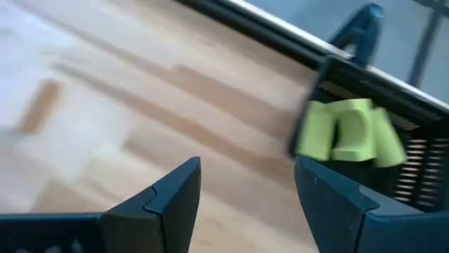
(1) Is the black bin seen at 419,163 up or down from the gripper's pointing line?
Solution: Down.
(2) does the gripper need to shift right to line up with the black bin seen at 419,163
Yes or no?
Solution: Yes.
